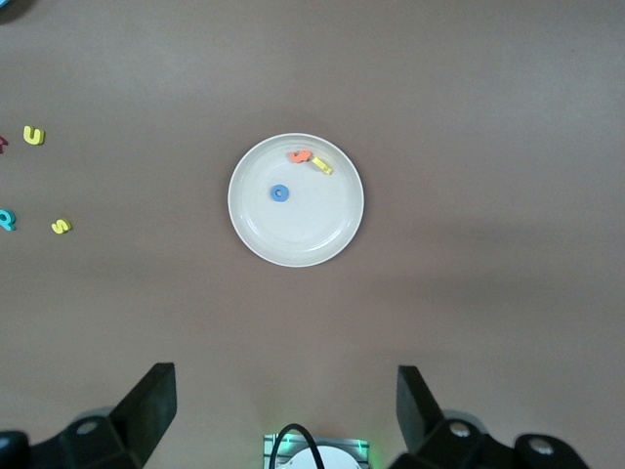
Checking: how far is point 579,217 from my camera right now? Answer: Roughly 0.570 meters from the viewpoint.
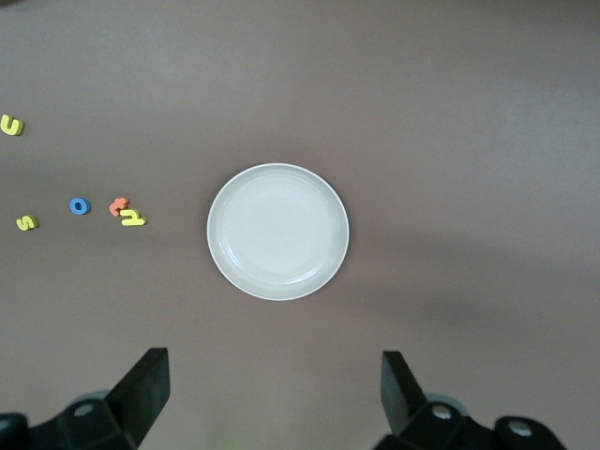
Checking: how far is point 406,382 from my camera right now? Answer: Roughly 0.120 meters from the viewpoint.
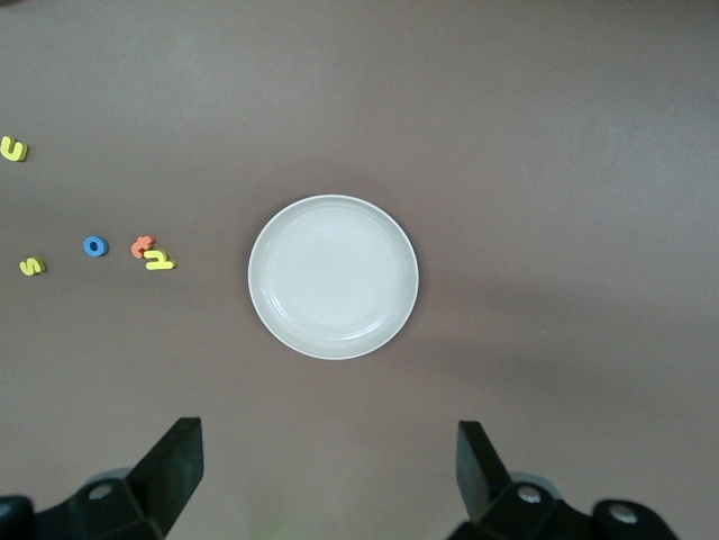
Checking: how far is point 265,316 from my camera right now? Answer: Roughly 0.528 meters from the viewpoint.
